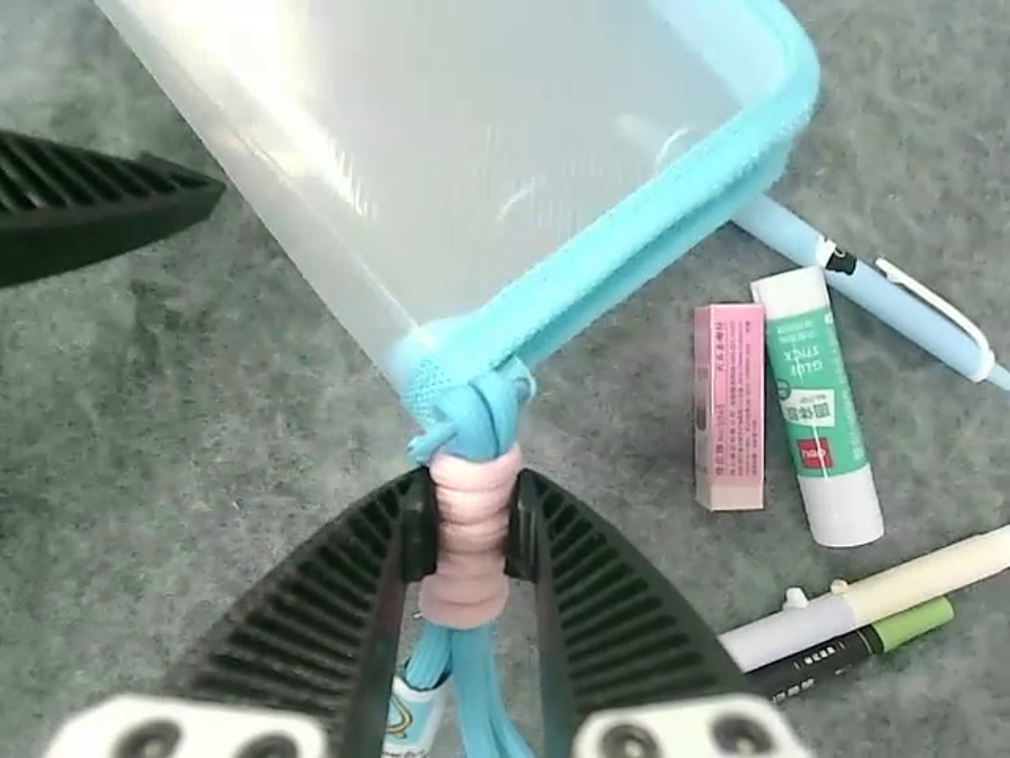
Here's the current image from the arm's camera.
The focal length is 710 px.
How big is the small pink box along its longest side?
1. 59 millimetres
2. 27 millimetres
1.
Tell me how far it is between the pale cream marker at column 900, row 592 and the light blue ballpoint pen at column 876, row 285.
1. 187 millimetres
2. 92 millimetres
2.
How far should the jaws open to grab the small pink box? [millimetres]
19 millimetres
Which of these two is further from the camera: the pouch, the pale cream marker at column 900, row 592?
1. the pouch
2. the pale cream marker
2.
